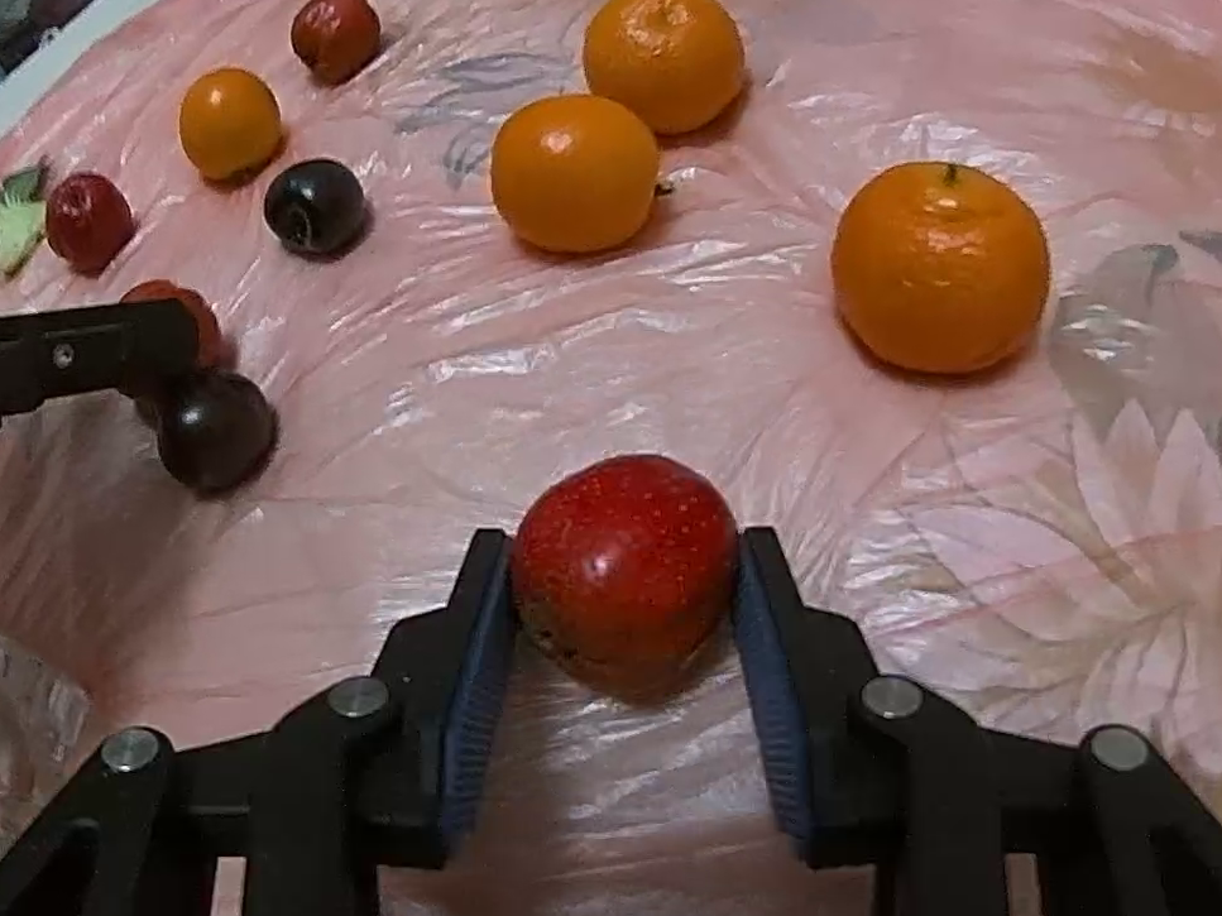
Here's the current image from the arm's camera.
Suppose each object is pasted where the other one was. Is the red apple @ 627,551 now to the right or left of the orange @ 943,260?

Right.

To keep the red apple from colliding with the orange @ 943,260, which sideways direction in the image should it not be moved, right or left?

Right.

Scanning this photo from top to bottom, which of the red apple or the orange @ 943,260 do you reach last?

The red apple.

